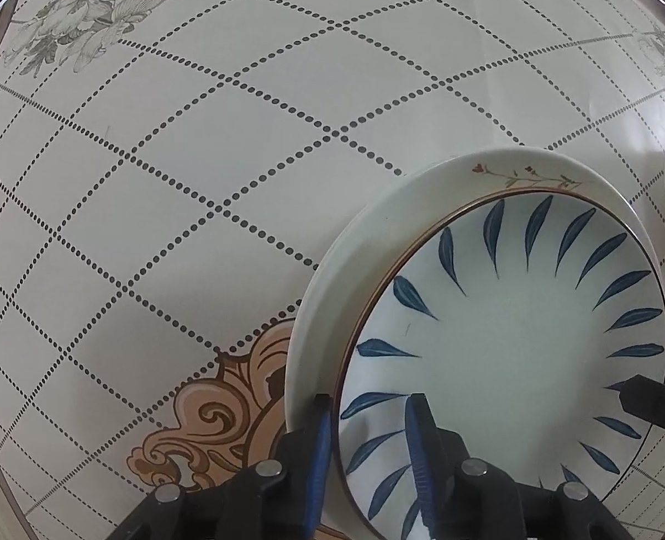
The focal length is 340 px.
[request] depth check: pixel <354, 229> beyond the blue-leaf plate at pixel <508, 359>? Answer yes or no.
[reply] no
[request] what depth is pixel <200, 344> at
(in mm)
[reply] approximately 146 millimetres
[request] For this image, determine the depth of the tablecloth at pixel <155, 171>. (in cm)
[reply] approximately 14.2 centimetres
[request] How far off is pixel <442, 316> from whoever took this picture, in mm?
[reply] approximately 125 millimetres
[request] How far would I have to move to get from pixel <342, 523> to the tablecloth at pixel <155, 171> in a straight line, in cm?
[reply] approximately 17.5 centimetres
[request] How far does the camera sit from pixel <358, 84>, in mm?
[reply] approximately 144 millimetres
